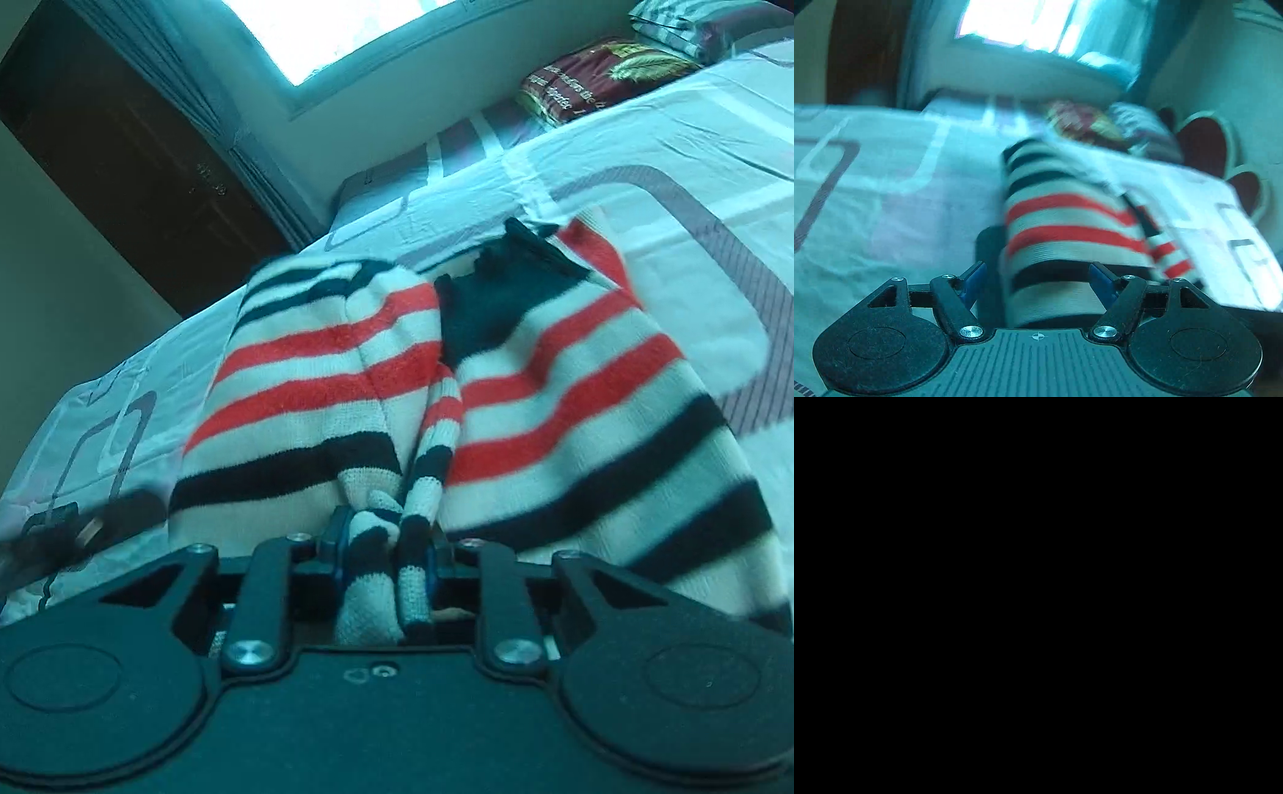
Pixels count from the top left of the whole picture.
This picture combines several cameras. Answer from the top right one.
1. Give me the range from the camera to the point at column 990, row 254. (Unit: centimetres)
The depth is 23.4 centimetres.
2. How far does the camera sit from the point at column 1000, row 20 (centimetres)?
It's 134.7 centimetres away.
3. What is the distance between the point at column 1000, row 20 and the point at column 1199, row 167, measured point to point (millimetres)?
~1978 millimetres
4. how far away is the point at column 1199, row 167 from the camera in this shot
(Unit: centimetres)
About 144.1 centimetres.
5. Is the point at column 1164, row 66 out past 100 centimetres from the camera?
yep
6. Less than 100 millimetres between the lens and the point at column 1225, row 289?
nope
